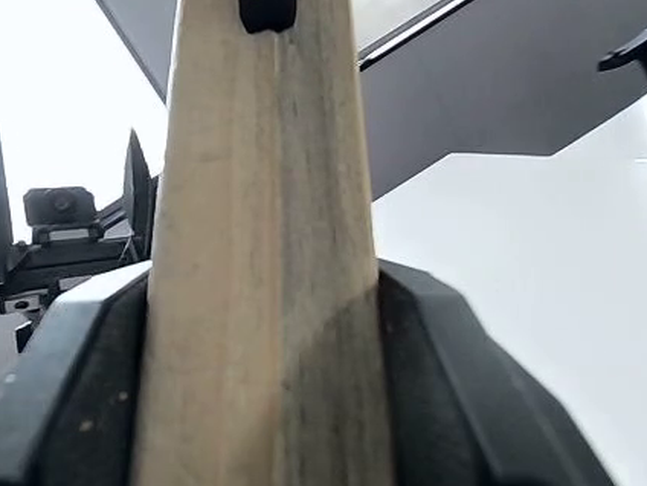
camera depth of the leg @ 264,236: 82 mm
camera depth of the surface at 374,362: 79 mm
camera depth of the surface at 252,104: 90 mm
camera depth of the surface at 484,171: 849 mm
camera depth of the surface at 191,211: 82 mm
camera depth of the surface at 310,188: 87 mm
